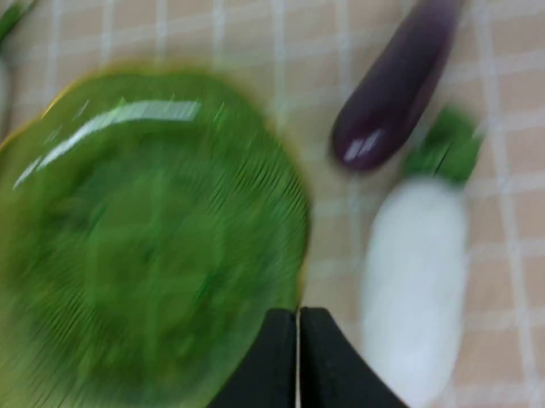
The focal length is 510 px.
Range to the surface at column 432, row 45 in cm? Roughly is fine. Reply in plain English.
The camera is separated from the surface at column 432, row 45 by 33 cm.

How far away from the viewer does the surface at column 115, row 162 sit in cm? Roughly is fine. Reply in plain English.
The surface at column 115, row 162 has a depth from the camera of 37 cm.

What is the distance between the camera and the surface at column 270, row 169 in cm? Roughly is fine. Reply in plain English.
The surface at column 270, row 169 lies at roughly 34 cm from the camera.

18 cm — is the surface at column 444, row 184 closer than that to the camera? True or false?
false

